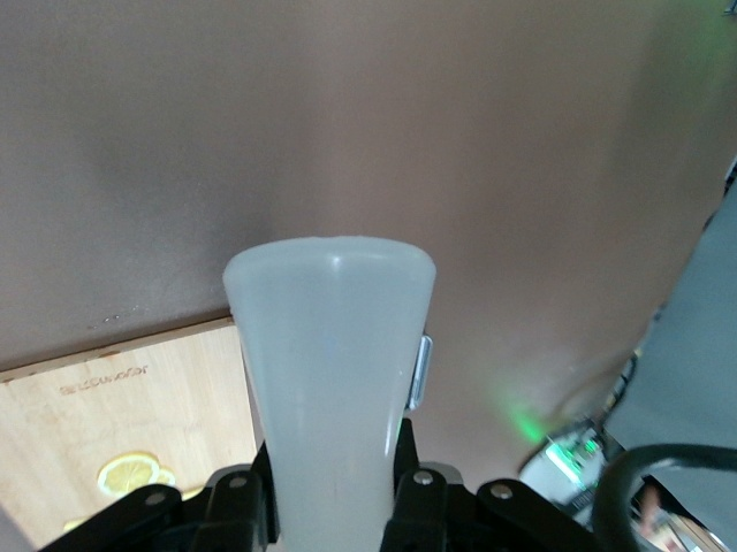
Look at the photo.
[request] What's the depth to the spot at (331, 380)? Give it in mm. Format: JSON
[reply] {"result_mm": 128}
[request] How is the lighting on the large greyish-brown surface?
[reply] It is dim and uneven, with soft shadows and a green glow on the right side.
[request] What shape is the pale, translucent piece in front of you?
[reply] It is a tapered shape that is wider at its rounded top and narrower lower down.
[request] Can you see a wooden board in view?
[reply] Yes, on the left.
